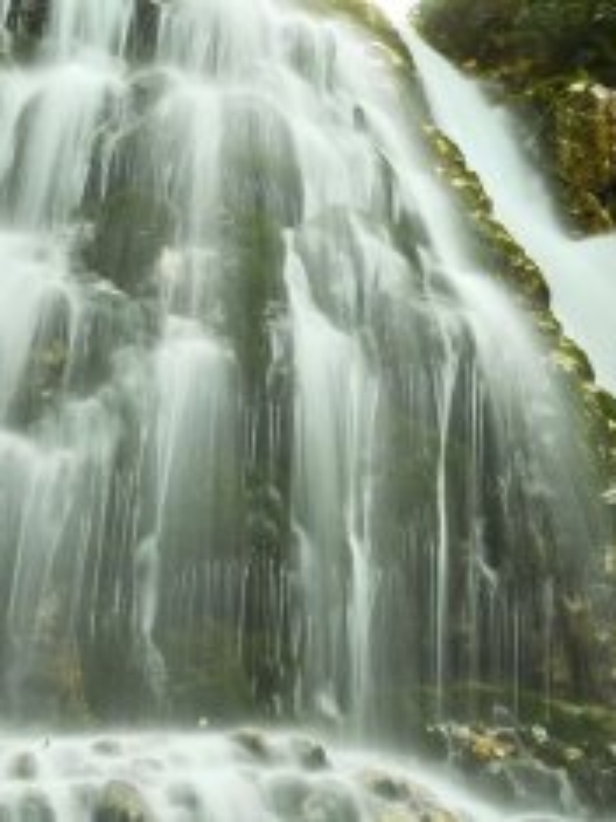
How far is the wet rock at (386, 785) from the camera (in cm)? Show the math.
Edge pixels: (360, 775), (411, 795)
Physical size ≈ 24.3 cm
Size in the image = sqrt((411 - 360)^2 + (795 - 775)^2) = 55 px
Focal length ≈ 1160 px
Depth = focal length * physical size / size in the image = 1160 * 24.3 / 55 = 512.5 cm
